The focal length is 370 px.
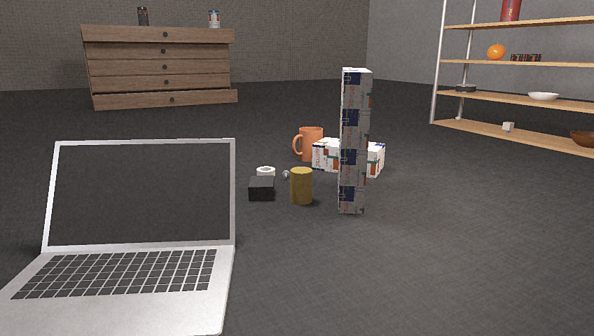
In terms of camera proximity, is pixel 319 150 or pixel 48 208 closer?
pixel 48 208

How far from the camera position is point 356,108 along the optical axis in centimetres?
72.0

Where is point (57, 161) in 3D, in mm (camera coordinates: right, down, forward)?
(-427, -12, 652)

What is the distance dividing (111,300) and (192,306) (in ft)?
0.371

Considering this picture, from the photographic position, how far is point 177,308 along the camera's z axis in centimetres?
48.0

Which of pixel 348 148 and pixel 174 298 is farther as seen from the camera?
pixel 348 148

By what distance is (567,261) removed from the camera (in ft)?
2.012

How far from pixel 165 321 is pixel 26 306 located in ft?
0.640

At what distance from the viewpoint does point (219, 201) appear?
654 mm

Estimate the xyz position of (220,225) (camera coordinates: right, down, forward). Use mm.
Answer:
(-135, 101, 644)

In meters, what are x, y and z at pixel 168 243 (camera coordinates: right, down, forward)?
(-0.222, 0.131, 0.630)

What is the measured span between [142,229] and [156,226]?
0.078ft

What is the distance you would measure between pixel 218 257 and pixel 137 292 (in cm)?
13.2

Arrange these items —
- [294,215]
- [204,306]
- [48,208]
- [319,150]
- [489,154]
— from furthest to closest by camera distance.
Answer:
[489,154] > [319,150] > [294,215] > [48,208] > [204,306]

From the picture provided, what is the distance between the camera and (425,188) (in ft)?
3.074

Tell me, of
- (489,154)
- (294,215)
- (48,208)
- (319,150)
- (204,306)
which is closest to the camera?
(204,306)

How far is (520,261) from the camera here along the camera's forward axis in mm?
613

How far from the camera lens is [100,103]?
207.8 cm

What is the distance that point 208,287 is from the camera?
20.60 inches

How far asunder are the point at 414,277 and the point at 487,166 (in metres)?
0.707

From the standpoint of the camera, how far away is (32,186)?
3.088 feet

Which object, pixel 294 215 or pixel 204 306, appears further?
pixel 294 215

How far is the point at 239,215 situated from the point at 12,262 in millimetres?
395
